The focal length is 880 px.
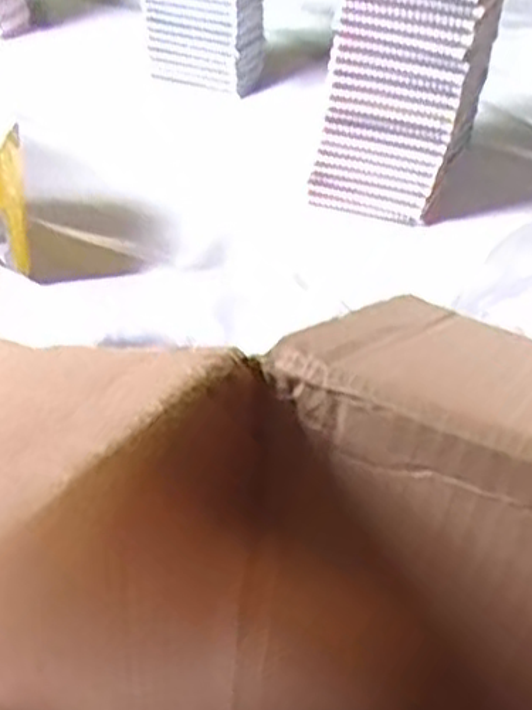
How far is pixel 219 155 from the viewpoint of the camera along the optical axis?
3.984 ft

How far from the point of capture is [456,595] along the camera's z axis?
27.6 centimetres

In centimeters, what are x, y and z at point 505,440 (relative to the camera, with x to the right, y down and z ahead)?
(6.4, 2.3, 23.7)

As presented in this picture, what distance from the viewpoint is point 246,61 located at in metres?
1.193

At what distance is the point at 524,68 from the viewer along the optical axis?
52.01 inches

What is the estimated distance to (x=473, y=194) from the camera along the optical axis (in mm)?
1083

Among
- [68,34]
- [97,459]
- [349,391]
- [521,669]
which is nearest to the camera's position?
[97,459]

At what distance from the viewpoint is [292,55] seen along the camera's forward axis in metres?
1.284

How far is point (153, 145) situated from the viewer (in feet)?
4.017

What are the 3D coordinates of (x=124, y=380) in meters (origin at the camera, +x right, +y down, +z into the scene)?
(-0.042, 0.008, 0.260)

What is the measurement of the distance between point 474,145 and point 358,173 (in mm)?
220

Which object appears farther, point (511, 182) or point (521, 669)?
point (511, 182)

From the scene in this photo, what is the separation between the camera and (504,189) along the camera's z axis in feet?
3.494

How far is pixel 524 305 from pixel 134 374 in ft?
1.647

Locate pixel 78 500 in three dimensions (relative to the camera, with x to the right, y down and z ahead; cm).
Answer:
(-4.6, 3.6, 21.2)

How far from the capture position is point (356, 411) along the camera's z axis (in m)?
0.256

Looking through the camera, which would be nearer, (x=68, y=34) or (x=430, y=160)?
(x=430, y=160)

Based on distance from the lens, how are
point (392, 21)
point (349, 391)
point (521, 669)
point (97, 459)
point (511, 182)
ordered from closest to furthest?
point (97, 459), point (349, 391), point (521, 669), point (392, 21), point (511, 182)

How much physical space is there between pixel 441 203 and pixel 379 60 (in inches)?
9.88

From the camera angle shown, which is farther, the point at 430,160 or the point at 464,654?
the point at 430,160

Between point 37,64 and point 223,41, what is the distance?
9.61 inches

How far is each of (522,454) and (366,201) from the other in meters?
0.739

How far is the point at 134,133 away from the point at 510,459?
1.061 m
